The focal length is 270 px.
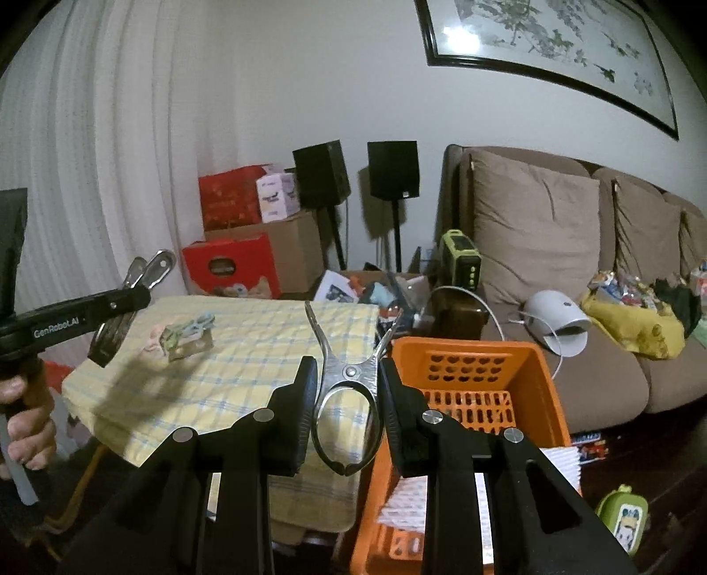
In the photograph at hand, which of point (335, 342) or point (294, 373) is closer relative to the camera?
point (294, 373)

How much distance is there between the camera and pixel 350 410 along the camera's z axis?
0.28 m

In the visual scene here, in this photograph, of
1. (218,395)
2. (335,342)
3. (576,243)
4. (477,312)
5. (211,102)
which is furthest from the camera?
(211,102)

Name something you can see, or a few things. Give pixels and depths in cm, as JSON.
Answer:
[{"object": "orange basket", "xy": [477, 354], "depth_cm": 37.2}, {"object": "brown sofa", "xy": [539, 248], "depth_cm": 70.0}]

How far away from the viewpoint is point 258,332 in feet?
1.44

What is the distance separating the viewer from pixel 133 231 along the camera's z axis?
22.88 inches

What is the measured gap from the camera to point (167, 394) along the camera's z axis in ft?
1.01

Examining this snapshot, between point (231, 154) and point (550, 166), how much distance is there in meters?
1.33

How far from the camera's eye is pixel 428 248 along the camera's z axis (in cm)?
107.0

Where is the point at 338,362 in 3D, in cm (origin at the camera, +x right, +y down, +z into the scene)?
(-0.4, 3.1, 12.0)

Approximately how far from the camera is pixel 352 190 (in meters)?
1.14

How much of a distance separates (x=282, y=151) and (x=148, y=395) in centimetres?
112.4

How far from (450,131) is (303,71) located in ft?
2.28

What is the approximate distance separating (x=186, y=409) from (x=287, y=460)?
0.31m

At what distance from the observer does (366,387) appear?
4.37 inches

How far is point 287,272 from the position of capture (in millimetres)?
921

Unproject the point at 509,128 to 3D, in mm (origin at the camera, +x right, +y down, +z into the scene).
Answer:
(691, -696, 839)
